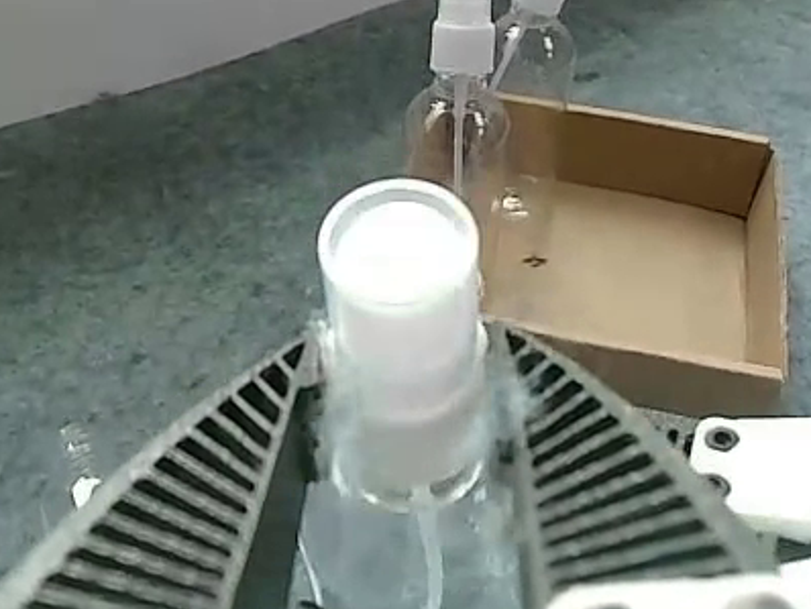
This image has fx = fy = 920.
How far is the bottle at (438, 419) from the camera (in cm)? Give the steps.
Actual size: about 2.4 cm
Endpoints: (319, 423), (506, 417)
Size in the image = sqrt((506 - 319)^2 + (423 - 417)^2) = 187 px
Depth = focal length * actual size / size in the image = 920 * 2.4 / 187 = 11.8 cm
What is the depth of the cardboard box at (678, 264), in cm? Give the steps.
Actual size: about 12.4 cm
Endpoints: (493, 243), (784, 277)
Size in the image = sqrt((784 - 493)^2 + (277 - 243)^2) = 293 px
Depth = focal length * actual size / size in the image = 920 * 12.4 / 293 = 38.9 cm
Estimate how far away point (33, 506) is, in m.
0.31
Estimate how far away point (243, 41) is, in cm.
54.1
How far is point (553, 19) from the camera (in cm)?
37.3
